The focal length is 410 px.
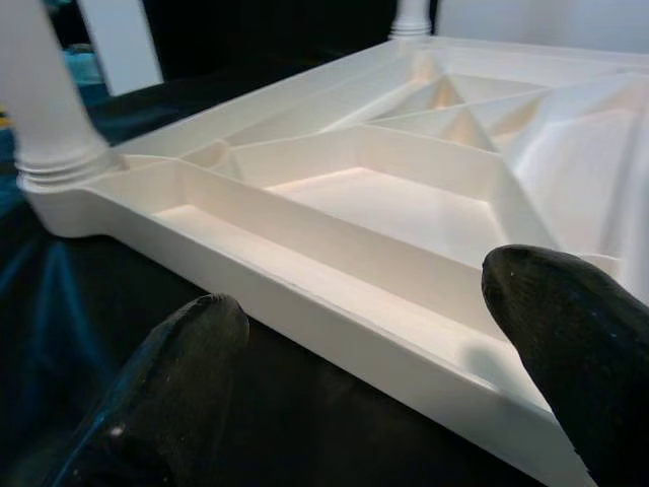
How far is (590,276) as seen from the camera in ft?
0.246

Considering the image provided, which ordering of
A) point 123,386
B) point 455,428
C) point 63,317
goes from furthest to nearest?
point 63,317 > point 455,428 > point 123,386

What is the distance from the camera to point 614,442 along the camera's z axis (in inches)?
2.43

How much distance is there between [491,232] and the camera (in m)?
0.217

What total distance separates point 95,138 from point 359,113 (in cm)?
21.8

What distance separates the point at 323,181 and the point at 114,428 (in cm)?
22.3

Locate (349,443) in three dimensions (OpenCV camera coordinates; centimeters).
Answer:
(0.8, 6.8, 13.5)

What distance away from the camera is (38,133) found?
20.0cm

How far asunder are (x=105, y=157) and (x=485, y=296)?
21.4 cm

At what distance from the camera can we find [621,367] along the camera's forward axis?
61 mm

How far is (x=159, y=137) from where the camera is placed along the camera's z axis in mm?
252

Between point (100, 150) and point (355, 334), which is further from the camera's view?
point (100, 150)

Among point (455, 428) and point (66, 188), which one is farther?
point (66, 188)

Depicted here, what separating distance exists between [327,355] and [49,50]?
0.199m

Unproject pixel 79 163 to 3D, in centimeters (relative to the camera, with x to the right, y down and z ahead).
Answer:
(-12.9, -3.9, 21.5)

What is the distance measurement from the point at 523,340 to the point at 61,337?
0.183 m

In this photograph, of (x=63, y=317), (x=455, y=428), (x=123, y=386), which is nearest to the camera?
(x=123, y=386)

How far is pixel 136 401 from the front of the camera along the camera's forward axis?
62mm

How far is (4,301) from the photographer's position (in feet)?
0.643

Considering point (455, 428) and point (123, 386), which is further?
point (455, 428)

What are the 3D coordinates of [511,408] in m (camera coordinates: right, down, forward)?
(0.049, 0.045, 0.109)

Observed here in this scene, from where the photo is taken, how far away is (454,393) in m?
0.122

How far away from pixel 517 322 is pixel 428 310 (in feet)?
0.289
